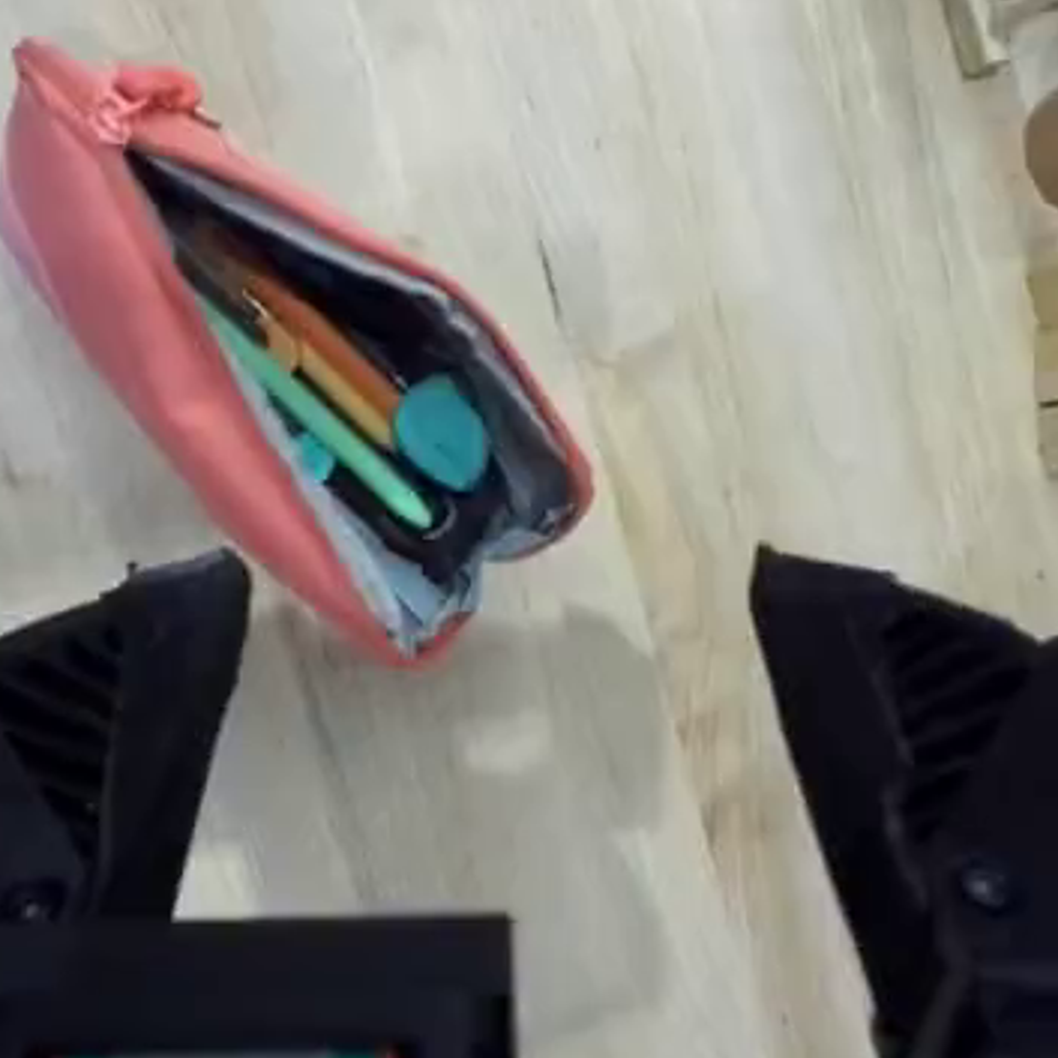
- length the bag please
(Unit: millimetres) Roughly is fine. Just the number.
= 210
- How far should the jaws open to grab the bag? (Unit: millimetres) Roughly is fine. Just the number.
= 90
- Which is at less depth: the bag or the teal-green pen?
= bag
